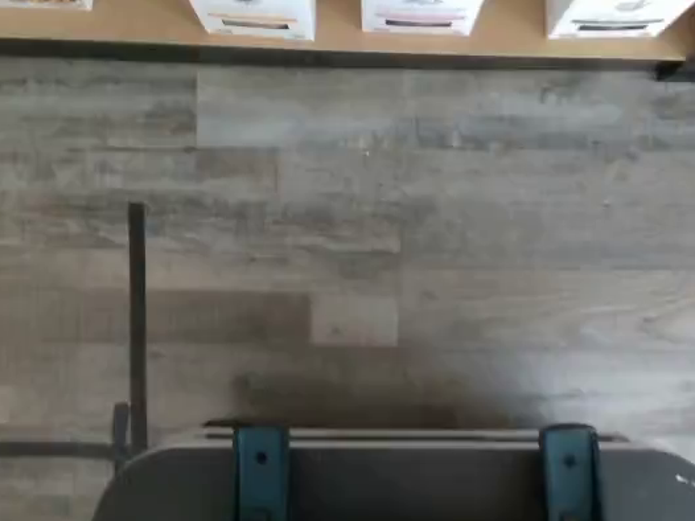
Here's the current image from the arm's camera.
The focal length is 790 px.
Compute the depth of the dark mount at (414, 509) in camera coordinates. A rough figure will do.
Approximately 64 centimetres.
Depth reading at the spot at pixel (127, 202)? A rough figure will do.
97 centimetres from the camera.
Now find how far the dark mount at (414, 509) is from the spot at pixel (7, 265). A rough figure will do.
The distance is about 60 centimetres.
